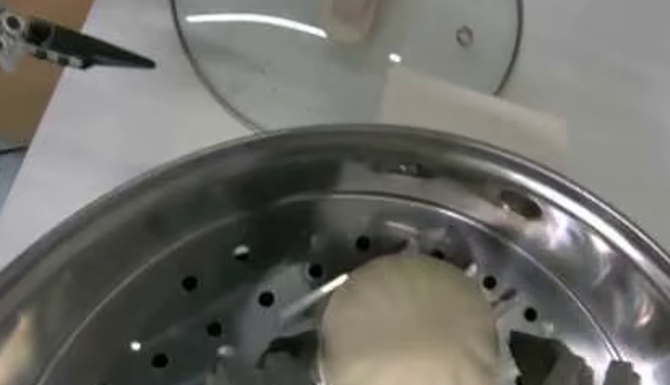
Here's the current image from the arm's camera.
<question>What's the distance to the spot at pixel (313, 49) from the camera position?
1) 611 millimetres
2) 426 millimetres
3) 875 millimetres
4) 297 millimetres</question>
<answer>2</answer>
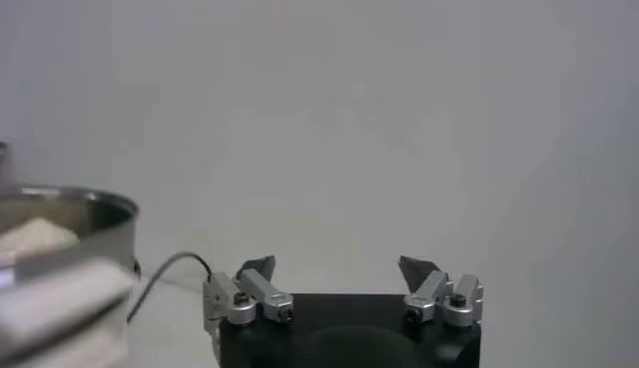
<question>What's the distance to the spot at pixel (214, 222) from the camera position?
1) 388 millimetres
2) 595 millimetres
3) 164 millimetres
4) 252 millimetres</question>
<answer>2</answer>
